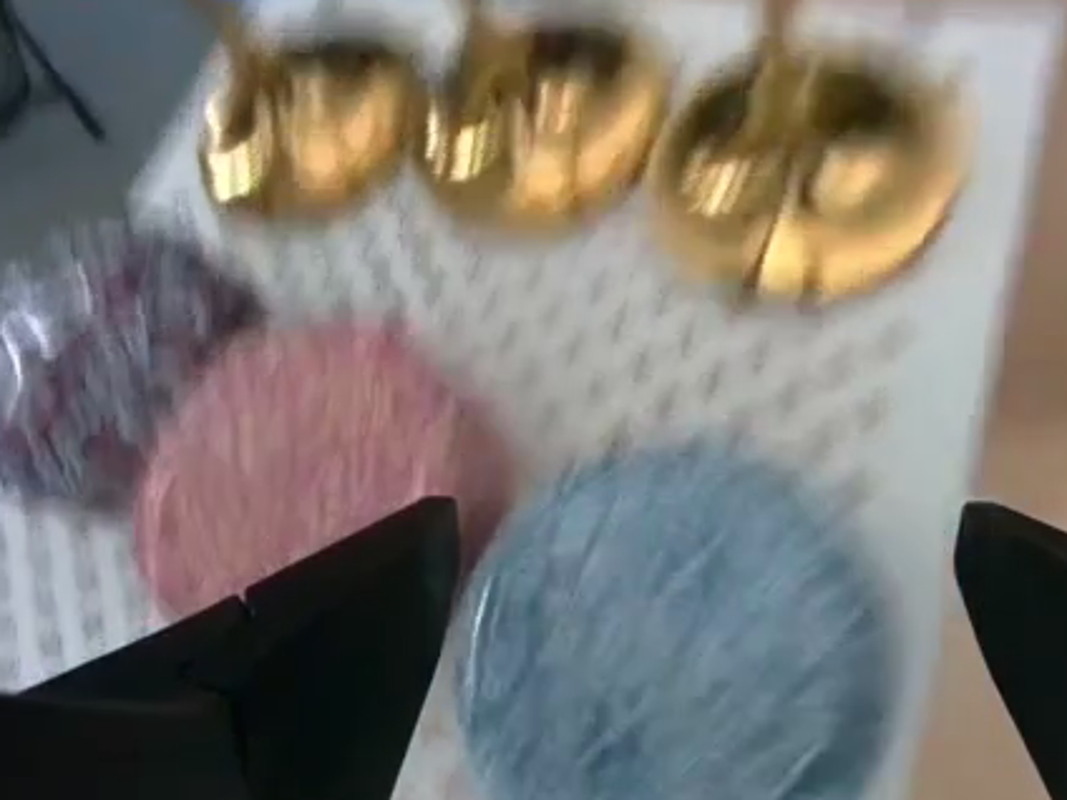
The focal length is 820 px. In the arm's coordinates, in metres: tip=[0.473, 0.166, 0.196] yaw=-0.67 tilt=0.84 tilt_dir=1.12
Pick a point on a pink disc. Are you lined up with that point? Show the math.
Pink disc: pixel (308, 446)
Going straight down, the gripper lands at: (710, 545)
Error right in the image ≈ -0.066 m
Error up in the image ≈ 0.020 m
Image right, in the arm's axes = (cos(yaw), sin(yaw)) = (cos(-0.67), sin(-0.67)) = (0.784, -0.621)
Image up, in the arm's axes = (-sin(yaw), cos(yaw)) = (0.621, 0.784)
Move = error right × image right + error up × image up = -0.066 × (0.784, -0.621) + 0.020 × (0.621, 0.784) = (-0.039, 0.057) m
New position = tip + move = (0.473, 0.166) + (-0.039, 0.057) = (0.434, 0.223) m
Length of the move = √((-0.039)² + 0.057²) = 0.069 m
Lined up (within 0.02 m)? 0.069 ≥ 0.02, so no
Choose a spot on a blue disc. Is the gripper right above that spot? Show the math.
Blue disc: pixel (673, 625)
Going straight down, the gripper lands at: (710, 545)
Error right in the image ≈ -0.006 m
Error up in the image ≈ -0.011 m
Image right, in the arm's axes = (cos(yaw), sin(yaw)) = (cos(-0.67), sin(-0.67)) = (0.784, -0.621)
Image up, in the arm's axes = (-sin(yaw), cos(yaw)) = (0.621, 0.784)
Move = error right × image right + error up × image up = -0.006 × (0.784, -0.621) + (-0.011) × (0.621, 0.784) = (-0.012, -0.005) m
New position = tip + move = (0.473, 0.166) + (-0.012, -0.005) = (0.461, 0.161) m
Length of the move = √((-0.012)² + (-0.005)²) = 0.013 m
Lined up (within 0.02 m)? 0.013 < 0.02, so yes
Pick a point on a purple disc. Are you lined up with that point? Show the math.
Purple disc: pixel (81, 363)
Going straight down, the gripper lands at: (710, 545)
Error right in the image ≈ -0.119 m
Error up in the image ≈ 0.042 m
Image right, in the arm's axes = (cos(yaw), sin(yaw)) = (cos(-0.67), sin(-0.67)) = (0.784, -0.621)
Image up, in the arm's axes = (-sin(yaw), cos(yaw)) = (0.621, 0.784)
Move = error right × image right + error up × image up = -0.119 × (0.784, -0.621) + 0.042 × (0.621, 0.784) = (-0.067, 0.107) m
New position = tip + move = (0.473, 0.166) + (-0.067, 0.107) = (0.406, 0.273) m
Length of the move = √((-0.067)² + 0.107²) = 0.126 m
Lined up (within 0.02 m)? 0.126 ≥ 0.02, so no
